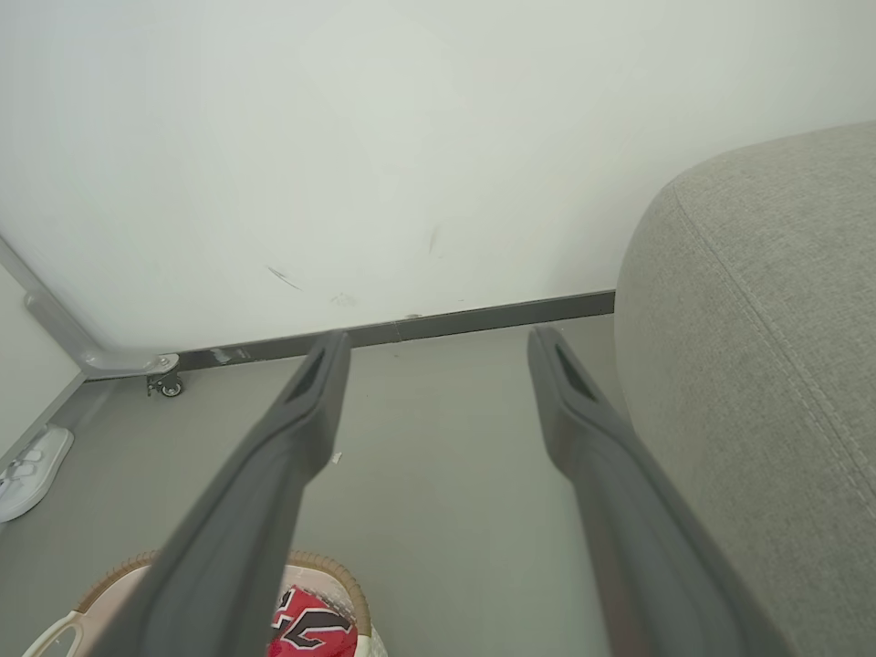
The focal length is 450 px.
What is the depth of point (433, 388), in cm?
70.5
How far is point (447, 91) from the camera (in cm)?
52.9
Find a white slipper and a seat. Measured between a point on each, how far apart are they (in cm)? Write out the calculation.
White slipper: at (30, 462), depth ≈ 74.1 cm
Seat: at (815, 319), depth ≈ 20.9 cm
Gap in the image plane ≈ 86.6 cm
Depth gap = 74.1 - 20.9 = 53.2 cm
Distance = √(gap in the image plane² + depth gap²) = √(86.6² + 53.2²) = 101.6 cm
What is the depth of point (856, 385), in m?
0.182
